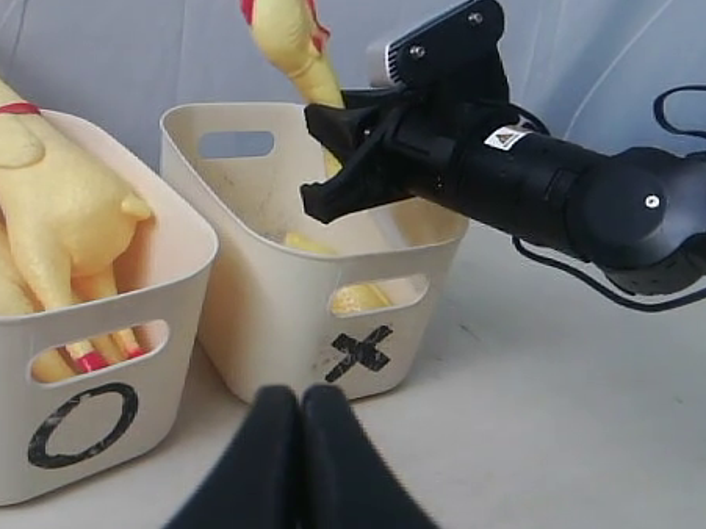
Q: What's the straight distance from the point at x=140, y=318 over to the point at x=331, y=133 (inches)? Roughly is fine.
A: 7 inches
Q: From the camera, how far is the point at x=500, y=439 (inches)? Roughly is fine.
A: 23 inches
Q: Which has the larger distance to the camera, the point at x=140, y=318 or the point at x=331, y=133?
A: the point at x=331, y=133
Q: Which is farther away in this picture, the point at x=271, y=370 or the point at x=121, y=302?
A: the point at x=271, y=370
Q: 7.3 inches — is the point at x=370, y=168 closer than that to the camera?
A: no
